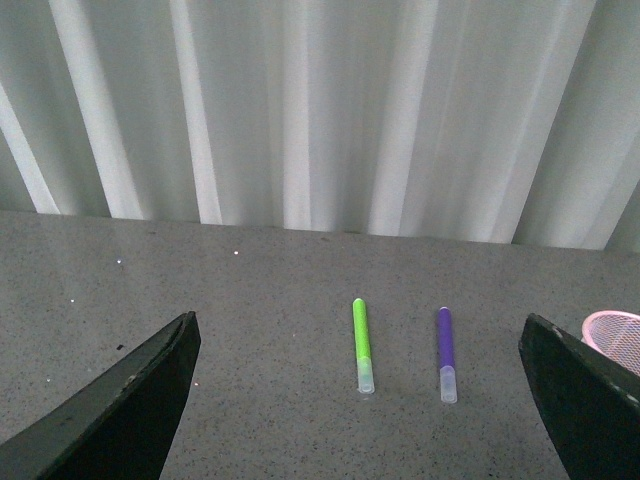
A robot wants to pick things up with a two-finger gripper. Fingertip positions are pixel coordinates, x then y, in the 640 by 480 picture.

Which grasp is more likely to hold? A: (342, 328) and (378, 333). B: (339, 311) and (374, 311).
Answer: A

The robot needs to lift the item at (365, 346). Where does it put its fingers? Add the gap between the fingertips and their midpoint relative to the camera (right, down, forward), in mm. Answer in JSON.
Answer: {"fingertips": [[342, 337], [381, 338]], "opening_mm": 45, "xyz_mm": [49, 107, 465]}

